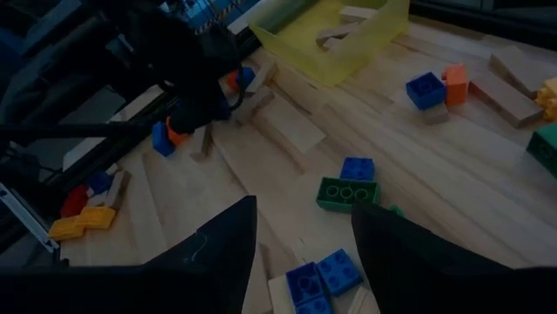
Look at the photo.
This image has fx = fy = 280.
To get the long tan wooden block at [509, 103] out of the picture by the shortest sideways route, do I slide it left or right?
Answer: right
When shrinking the frame from the right edge only, which survives the crop longest, the small square blue studded brick at [359, 167] or the long tan wooden block at [509, 103]?
Answer: the small square blue studded brick
In an image editor, if I drag the small square blue studded brick at [359, 167] horizontally until it overlaps the gripper, which direction, right or left, do I drag?
Answer: left
